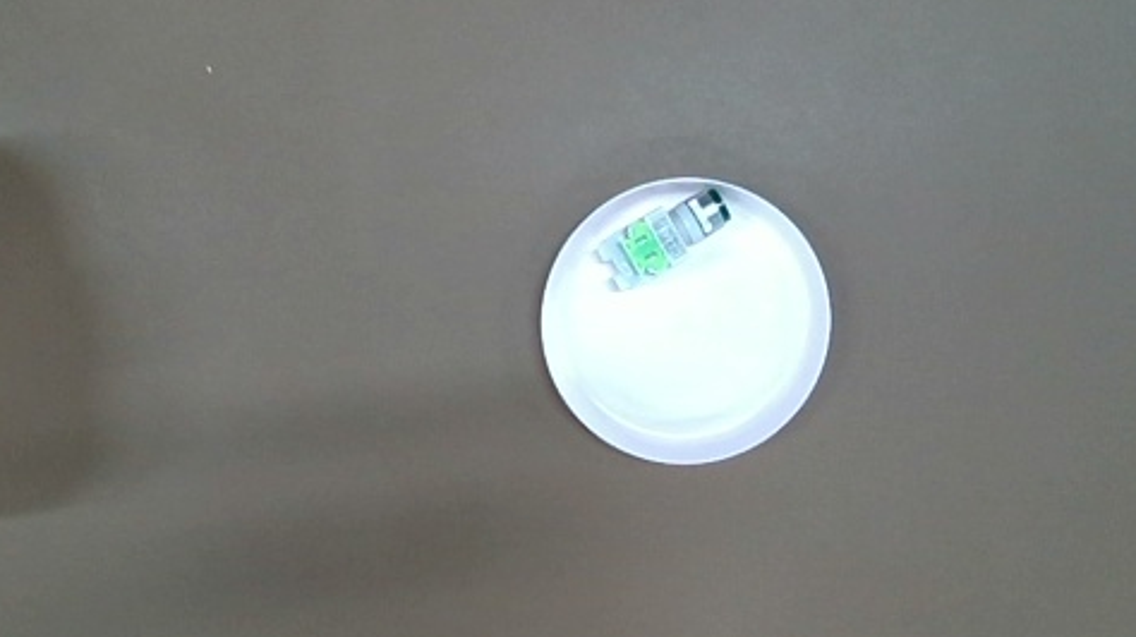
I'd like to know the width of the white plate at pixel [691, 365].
18.5 cm
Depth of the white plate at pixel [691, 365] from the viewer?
61.1 cm
